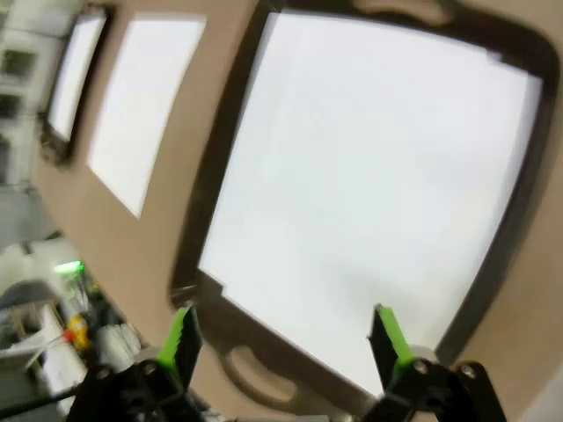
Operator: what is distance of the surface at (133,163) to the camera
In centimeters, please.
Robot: 43.1 cm
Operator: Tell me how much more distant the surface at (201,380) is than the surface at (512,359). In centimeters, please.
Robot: 18.8 cm
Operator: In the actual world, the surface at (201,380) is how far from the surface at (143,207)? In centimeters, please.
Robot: 25.1 cm
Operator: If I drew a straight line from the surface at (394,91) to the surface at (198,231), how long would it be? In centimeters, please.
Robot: 23.9 cm
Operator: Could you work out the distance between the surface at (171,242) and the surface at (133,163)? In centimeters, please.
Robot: 14.3 cm
